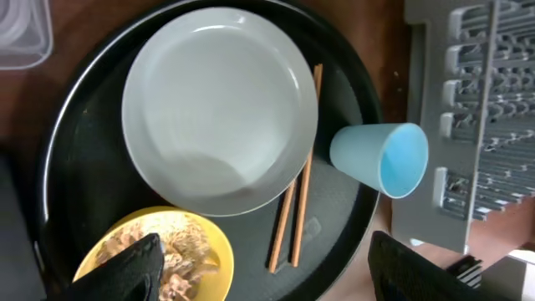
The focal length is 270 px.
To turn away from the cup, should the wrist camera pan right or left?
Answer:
Left
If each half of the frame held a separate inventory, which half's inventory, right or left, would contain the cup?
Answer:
Right
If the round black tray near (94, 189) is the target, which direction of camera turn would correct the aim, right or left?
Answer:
Left
